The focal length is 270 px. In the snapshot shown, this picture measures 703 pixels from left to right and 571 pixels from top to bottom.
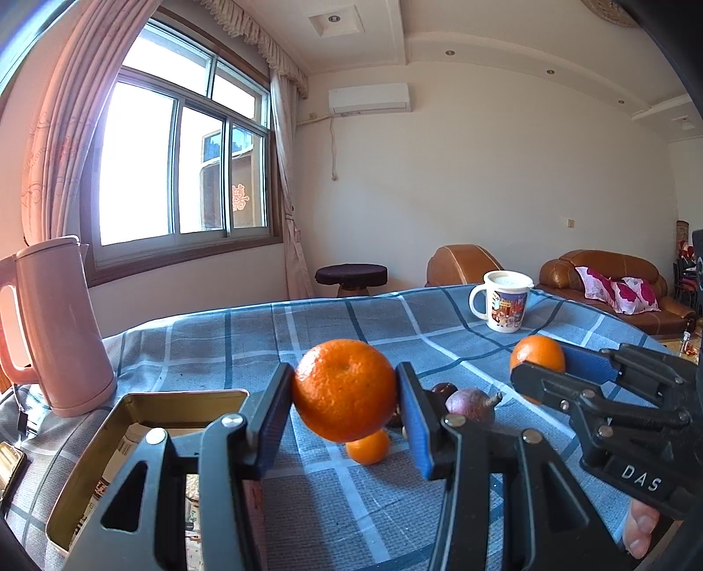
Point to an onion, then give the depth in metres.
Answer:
(469, 406), 0.195 metres

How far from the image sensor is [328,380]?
3.97 inches

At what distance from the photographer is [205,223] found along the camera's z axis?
1554 millimetres

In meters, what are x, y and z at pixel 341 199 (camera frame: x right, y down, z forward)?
(-0.023, -0.980, 2.473)

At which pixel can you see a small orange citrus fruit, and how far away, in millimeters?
(368,447), 186 millimeters

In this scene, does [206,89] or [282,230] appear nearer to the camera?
[206,89]

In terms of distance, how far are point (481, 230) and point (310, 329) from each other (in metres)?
2.380

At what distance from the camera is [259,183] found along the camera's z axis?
212.3 cm

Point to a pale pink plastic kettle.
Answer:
(57,325)

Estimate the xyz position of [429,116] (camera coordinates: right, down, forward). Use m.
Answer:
(0.823, -1.772, 2.049)

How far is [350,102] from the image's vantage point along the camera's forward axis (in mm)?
2078

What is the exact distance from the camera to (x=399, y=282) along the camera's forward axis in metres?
2.557

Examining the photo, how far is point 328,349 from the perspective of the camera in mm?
112

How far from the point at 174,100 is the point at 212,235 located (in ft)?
3.126

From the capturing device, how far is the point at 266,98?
194.7 centimetres

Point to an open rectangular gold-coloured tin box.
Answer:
(132, 422)

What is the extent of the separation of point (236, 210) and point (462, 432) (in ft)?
7.068

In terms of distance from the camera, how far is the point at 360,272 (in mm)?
2112

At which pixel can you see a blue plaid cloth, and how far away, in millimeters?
(308, 334), 413 millimeters

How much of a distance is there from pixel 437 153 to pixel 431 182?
304 millimetres

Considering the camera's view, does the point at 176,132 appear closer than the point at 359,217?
Yes

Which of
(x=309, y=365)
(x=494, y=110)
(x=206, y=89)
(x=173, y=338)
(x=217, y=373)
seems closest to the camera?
(x=309, y=365)
